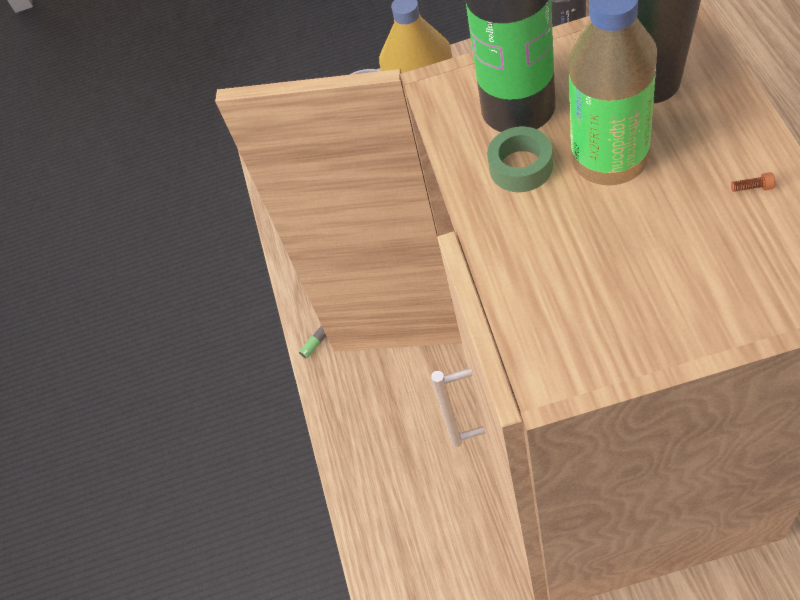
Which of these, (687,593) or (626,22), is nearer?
(626,22)

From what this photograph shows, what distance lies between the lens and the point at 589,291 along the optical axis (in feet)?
2.192

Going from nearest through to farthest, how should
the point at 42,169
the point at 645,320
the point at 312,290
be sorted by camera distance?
the point at 645,320
the point at 312,290
the point at 42,169

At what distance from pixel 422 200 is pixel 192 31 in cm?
225.2

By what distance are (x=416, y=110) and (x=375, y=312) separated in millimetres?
390

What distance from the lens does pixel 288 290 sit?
1284 millimetres

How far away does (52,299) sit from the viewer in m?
2.498

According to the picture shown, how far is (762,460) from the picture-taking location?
0.783 meters

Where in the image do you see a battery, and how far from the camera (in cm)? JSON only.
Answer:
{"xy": [312, 343], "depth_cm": 121.7}

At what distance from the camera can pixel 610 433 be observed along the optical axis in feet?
2.161

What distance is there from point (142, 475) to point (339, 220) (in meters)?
1.400

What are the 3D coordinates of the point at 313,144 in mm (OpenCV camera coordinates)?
(-80, -144, 879)

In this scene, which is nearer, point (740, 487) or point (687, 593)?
point (740, 487)

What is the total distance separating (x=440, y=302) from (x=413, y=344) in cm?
10.6

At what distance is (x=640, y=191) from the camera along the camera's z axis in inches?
27.77

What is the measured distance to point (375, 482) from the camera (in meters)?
1.118

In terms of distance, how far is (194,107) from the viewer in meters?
2.787

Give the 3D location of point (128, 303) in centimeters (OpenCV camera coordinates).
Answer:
(-69.9, 0.9, 244.9)
